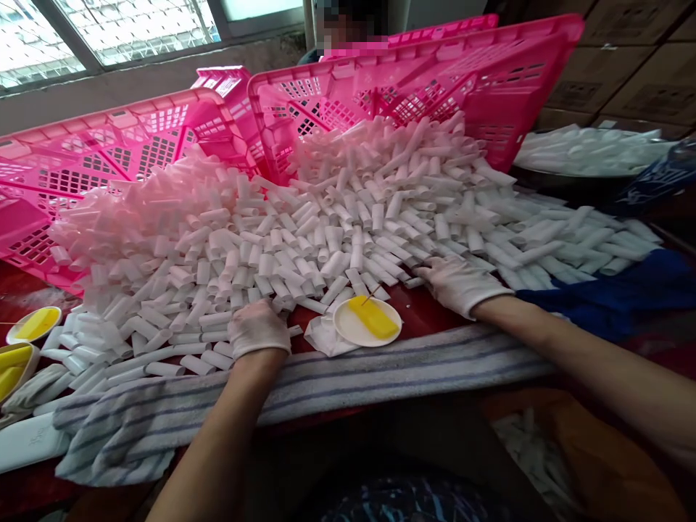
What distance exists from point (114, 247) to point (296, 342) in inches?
17.23

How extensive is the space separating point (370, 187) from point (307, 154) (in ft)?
0.611

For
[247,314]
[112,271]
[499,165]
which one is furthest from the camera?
[499,165]

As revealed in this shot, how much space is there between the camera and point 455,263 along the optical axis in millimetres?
390

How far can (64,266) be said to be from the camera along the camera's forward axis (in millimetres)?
326

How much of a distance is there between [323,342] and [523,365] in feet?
0.827

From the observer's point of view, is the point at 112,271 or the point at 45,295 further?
the point at 45,295

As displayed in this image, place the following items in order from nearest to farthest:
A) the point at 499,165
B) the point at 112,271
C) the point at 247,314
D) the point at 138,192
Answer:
the point at 247,314 → the point at 112,271 → the point at 138,192 → the point at 499,165

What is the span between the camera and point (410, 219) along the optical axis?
1.542 ft

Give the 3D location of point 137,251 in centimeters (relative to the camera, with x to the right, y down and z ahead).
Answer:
(-41.7, -2.5, 37.9)

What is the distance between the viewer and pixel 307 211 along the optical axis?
45.6 cm

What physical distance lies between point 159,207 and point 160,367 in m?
0.389

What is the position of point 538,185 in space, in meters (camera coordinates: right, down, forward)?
(0.422, -0.227, 0.626)

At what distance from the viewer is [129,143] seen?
1.293ft

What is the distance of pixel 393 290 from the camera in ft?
1.417

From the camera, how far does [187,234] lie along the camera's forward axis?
387mm

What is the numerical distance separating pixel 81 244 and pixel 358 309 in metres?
0.553

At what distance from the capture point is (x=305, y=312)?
0.400 metres

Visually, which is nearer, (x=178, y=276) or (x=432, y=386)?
(x=432, y=386)

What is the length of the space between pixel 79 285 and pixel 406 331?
59.7 centimetres

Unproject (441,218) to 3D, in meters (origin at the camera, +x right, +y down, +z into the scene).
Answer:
(0.170, -0.107, 0.482)

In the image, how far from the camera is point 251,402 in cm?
23.4
